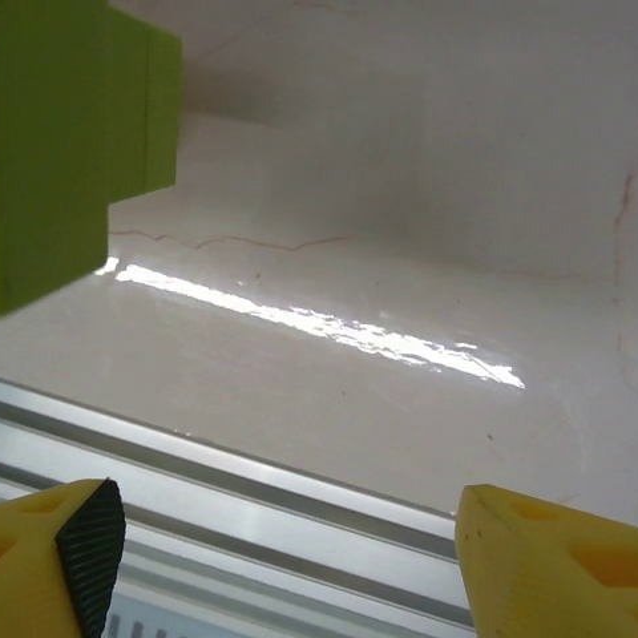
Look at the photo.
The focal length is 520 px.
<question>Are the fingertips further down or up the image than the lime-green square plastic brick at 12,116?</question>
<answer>Down.</answer>
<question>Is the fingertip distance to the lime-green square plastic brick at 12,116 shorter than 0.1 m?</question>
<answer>Yep.</answer>
